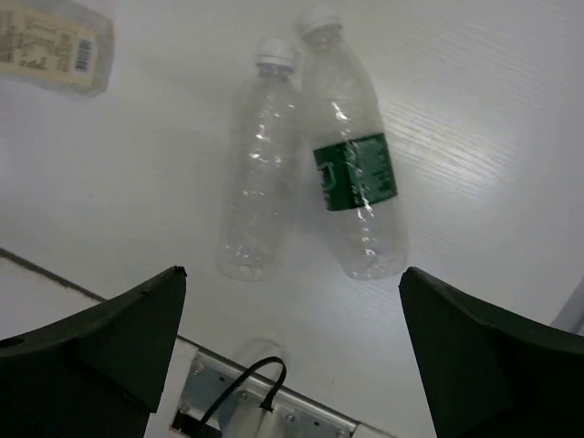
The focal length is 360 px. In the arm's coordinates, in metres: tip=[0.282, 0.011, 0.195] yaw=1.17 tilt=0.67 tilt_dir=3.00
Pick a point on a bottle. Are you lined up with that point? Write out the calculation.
Bottle: at (345, 137)
Going straight down, the gripper lands at: (331, 208)
Offset right in the picture ≈ 0.009 m
Offset up in the picture ≈ 0.059 m
Picture right, in the arm's axes = (cos(yaw), sin(yaw)) = (cos(1.17), sin(1.17)) = (0.390, 0.921)
Picture up, in the arm's axes = (-sin(yaw), cos(yaw)) = (-0.921, 0.390)
Move = offset right × picture right + offset up × picture up = 0.009 × (0.390, 0.921) + 0.059 × (-0.921, 0.390) = (-0.051, 0.031) m
Target = tip + move = (0.282, 0.011) + (-0.051, 0.031) = (0.231, 0.042) m
Length of the move = √((-0.051)² + 0.031²) = 0.060 m
Lined up (within 0.02 m)? 0.060 ≥ 0.02, so no
